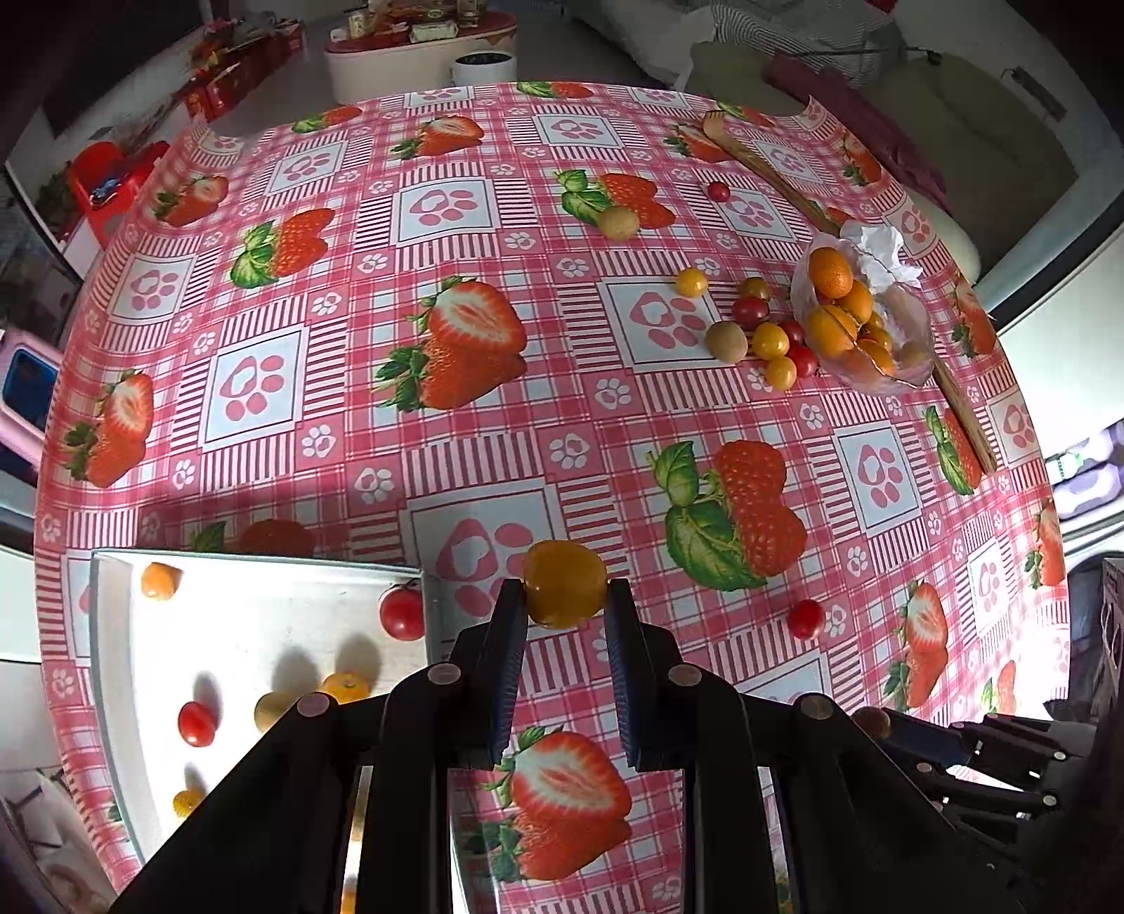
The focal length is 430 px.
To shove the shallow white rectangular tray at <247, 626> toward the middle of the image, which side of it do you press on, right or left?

Left.

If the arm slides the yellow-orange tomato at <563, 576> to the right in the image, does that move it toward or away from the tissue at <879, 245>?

Toward.

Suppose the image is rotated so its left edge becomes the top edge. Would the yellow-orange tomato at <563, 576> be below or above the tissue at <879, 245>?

Above.

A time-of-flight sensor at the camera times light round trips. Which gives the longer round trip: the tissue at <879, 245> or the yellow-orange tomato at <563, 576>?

The tissue.

